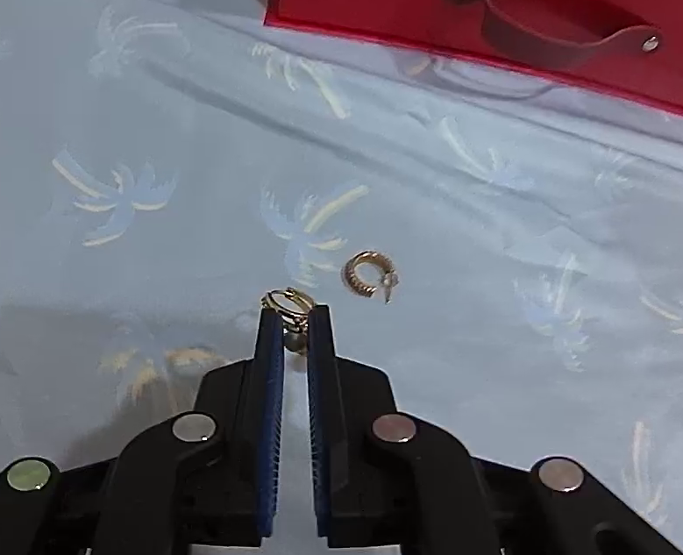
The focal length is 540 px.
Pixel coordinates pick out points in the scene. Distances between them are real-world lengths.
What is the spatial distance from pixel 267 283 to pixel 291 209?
3.5 centimetres

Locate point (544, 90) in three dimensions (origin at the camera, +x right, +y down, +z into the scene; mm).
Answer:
(124, -107, 294)

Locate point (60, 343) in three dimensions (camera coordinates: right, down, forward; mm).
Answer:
(-92, 25, 161)

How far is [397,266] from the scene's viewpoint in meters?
0.21

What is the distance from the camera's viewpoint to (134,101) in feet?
0.72

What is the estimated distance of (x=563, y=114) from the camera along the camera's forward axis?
0.28m

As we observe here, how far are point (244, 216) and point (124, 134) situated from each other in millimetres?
65

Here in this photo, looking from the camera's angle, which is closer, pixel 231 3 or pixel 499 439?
pixel 499 439

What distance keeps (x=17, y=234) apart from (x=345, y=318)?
0.13m

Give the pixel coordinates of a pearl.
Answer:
(288, 302)

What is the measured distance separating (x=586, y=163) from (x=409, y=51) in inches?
4.61

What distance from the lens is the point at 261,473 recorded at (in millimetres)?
73

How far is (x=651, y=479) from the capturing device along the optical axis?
0.18 meters

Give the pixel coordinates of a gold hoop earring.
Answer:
[366, 272]

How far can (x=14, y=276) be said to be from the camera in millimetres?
167

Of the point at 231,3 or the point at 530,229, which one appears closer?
the point at 530,229

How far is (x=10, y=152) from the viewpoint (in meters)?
0.19

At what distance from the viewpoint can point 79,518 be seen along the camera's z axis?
6.1 centimetres

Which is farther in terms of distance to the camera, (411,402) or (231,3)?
(231,3)
